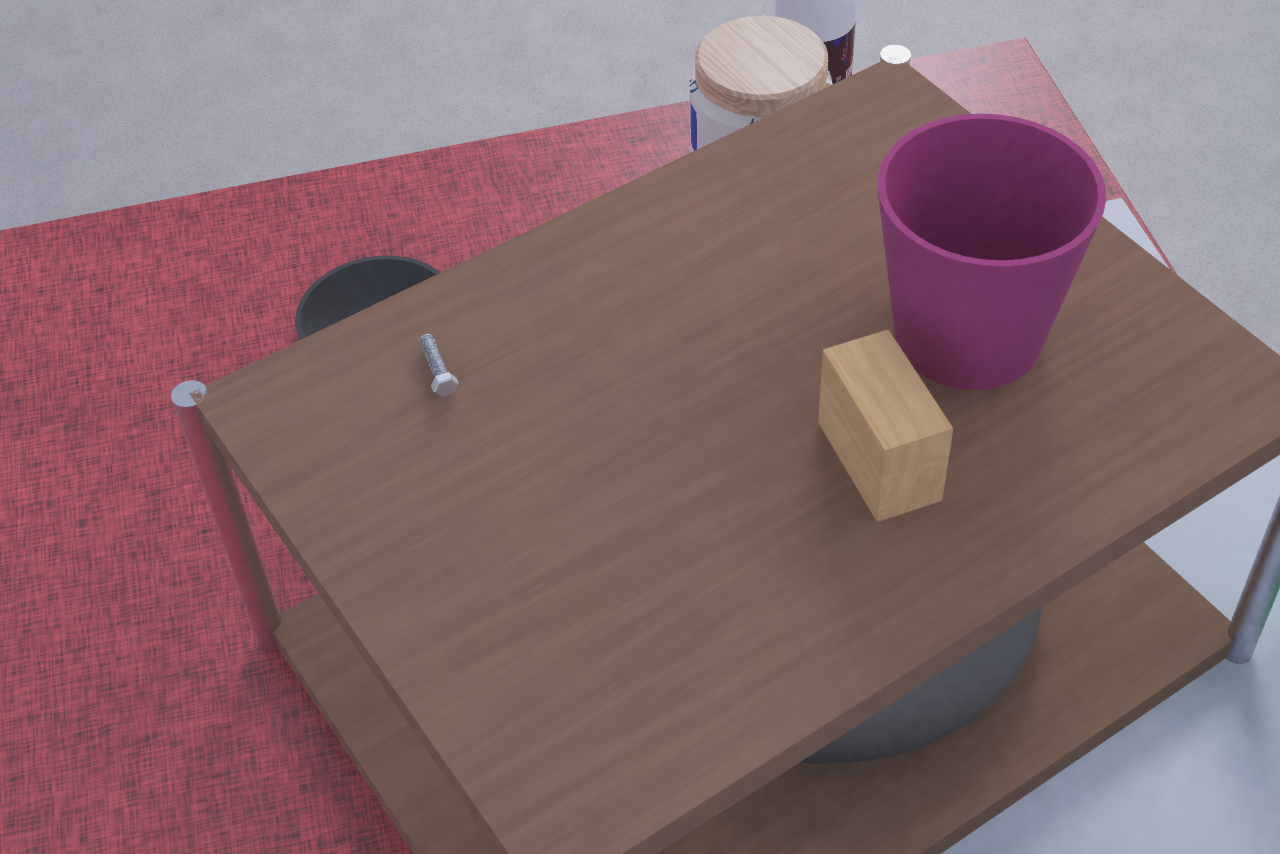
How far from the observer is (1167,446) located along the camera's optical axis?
2.280ft

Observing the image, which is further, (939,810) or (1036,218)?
(939,810)

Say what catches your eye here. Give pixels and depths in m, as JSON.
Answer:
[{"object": "bolt", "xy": [438, 368], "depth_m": 0.725}, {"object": "cup", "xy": [984, 215], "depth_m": 0.728}]

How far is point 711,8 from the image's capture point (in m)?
2.40

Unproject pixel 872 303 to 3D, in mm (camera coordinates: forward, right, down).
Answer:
(750, 98, -52)

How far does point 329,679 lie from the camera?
2.733ft

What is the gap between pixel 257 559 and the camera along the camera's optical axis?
32.00 inches

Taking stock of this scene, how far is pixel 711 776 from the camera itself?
1.994ft

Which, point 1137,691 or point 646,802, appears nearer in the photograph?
point 646,802

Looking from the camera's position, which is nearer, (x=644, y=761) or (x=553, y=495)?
(x=644, y=761)

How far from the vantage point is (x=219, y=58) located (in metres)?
2.37

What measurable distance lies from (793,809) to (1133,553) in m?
0.22

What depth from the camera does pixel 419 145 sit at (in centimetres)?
223.9

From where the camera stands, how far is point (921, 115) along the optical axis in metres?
0.83

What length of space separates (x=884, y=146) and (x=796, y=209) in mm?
59

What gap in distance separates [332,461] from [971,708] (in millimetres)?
305

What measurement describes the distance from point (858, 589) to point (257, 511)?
1.257 ft

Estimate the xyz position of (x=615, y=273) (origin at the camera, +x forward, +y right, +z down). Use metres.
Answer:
(0.767, -0.011, -0.066)
